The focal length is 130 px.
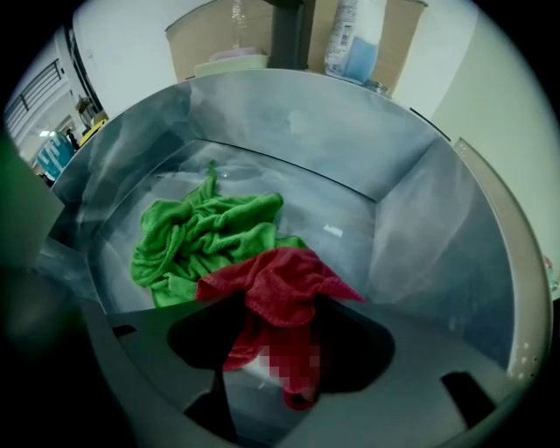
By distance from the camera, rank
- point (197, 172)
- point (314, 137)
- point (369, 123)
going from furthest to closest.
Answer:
point (197, 172)
point (314, 137)
point (369, 123)

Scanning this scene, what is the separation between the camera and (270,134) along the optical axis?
0.17 meters

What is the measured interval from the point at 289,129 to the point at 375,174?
0.13 meters

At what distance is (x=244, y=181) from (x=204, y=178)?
6.8cm

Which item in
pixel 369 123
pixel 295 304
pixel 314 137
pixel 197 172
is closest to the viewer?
pixel 295 304

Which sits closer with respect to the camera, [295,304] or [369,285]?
[295,304]

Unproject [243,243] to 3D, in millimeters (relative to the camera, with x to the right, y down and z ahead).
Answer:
(-34, 16, 120)

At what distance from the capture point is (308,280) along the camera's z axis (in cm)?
9.1

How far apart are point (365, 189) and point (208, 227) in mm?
209

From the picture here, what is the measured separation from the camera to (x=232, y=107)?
15.2 centimetres

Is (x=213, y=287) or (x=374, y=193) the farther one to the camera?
(x=374, y=193)

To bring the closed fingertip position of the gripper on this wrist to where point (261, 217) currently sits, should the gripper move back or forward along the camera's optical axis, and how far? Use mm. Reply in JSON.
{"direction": "forward", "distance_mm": 28}

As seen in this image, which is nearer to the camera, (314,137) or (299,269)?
(299,269)

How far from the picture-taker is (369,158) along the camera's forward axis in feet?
0.44

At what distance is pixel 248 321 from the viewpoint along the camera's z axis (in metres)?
0.08

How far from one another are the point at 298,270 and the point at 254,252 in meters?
0.05

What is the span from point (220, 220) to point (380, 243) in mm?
181

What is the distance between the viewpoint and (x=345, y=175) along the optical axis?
17.2cm

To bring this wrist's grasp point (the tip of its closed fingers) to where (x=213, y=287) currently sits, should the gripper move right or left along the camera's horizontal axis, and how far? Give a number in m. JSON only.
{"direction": "left", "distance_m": 0.039}

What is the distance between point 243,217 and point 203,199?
7.5 cm

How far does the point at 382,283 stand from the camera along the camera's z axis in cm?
10.4

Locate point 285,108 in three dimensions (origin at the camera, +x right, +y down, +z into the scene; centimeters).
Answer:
(0.7, -14.6, 13.0)

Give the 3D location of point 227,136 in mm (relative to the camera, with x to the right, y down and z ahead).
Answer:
(-98, -167, 206)

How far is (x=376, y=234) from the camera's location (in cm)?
15.2

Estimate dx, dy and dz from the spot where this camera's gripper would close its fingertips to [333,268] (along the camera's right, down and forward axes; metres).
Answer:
(0.066, -0.007, 0.029)

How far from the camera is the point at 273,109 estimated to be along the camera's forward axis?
0.14 meters

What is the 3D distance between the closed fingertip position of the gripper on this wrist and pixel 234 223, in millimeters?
71
